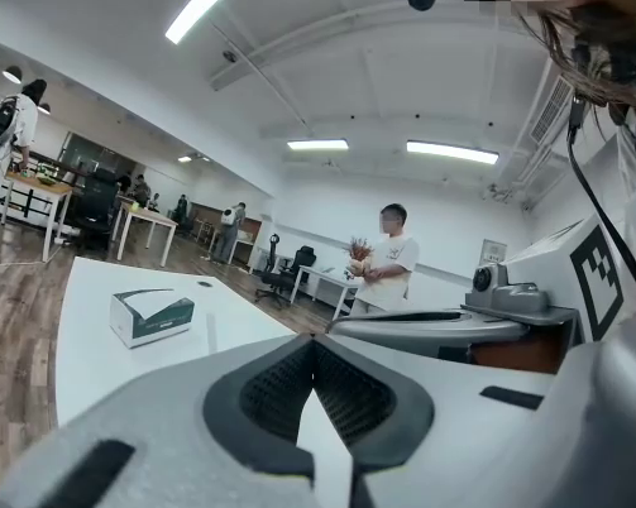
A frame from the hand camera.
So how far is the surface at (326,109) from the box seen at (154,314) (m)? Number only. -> 3.63
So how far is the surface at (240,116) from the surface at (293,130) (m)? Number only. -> 1.24
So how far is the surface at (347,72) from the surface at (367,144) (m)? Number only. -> 1.46
